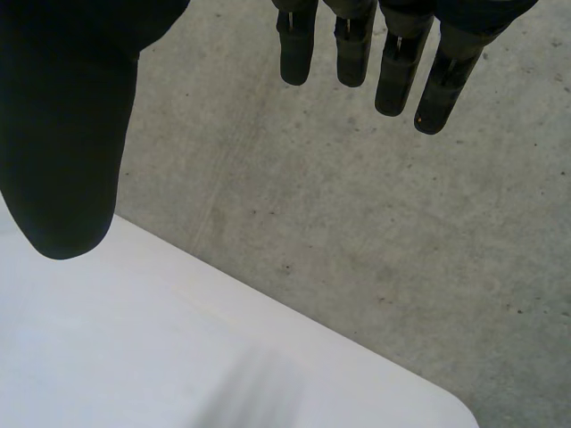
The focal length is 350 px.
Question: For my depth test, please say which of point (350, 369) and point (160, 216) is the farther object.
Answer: point (160, 216)

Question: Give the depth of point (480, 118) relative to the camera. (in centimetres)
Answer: 63.0 cm

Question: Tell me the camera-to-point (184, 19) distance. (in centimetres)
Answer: 71.8 cm

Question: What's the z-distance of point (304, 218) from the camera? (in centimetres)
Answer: 72.9 cm

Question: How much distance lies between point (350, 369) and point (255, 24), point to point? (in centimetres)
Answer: 68.3 cm

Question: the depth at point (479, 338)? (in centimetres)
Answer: 68.0 cm

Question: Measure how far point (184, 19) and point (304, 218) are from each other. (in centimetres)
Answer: 48.1 cm

